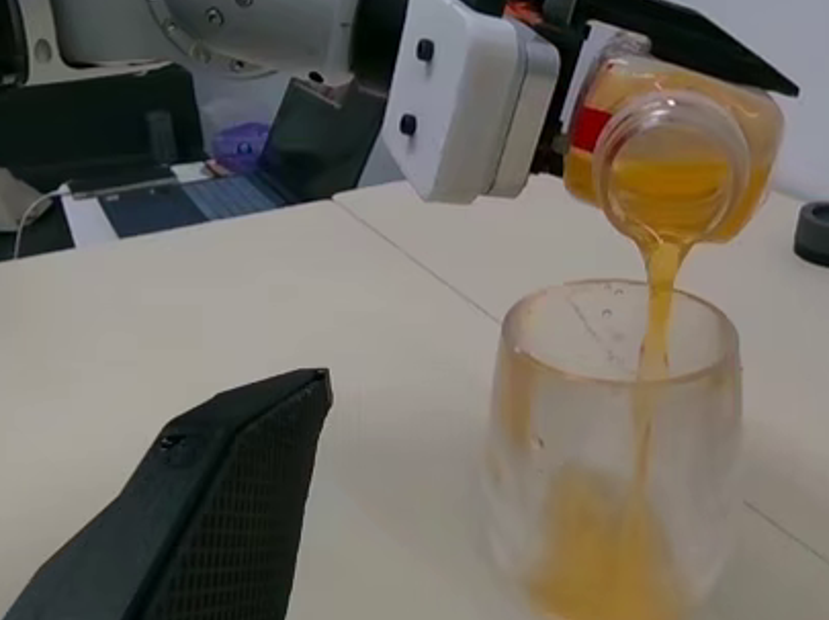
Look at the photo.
Can you confirm whether the bottle is narrower than 30 mm? Answer yes or no.
Answer: No
Does the bottle have to shift right or left so it's in the horizontal middle of the photo?
Answer: Left
